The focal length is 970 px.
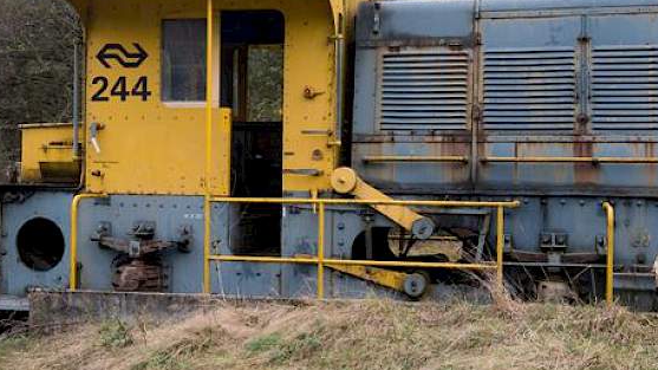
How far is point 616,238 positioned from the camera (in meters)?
7.98

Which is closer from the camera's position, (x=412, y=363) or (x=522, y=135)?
(x=412, y=363)

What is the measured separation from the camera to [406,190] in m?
8.54

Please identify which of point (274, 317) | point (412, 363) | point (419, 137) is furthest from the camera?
point (419, 137)

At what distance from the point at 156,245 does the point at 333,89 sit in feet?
6.74

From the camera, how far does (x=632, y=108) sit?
8.21m

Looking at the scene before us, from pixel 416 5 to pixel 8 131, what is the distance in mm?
19306

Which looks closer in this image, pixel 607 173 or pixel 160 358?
pixel 160 358

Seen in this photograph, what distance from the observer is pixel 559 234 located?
26.5ft

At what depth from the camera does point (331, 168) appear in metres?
8.39

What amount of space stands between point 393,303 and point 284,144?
1.93 m

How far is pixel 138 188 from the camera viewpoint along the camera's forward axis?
8.63 meters

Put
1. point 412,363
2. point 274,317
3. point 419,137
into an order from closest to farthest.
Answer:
1. point 412,363
2. point 274,317
3. point 419,137

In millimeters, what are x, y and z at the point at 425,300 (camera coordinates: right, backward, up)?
(812, -8113, -970)

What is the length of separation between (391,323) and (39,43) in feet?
68.9

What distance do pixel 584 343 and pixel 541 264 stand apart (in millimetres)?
1912

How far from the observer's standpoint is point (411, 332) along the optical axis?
6623mm

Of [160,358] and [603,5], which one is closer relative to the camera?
[160,358]

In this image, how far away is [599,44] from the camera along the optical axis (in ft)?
27.4

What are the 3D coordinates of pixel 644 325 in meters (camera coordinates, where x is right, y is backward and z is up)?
(2.07, -6.35, -0.92)

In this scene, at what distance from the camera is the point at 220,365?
21.4 ft

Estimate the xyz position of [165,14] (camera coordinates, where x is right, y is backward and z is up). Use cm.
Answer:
(-144, -860, 151)

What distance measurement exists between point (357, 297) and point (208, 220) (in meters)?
1.44
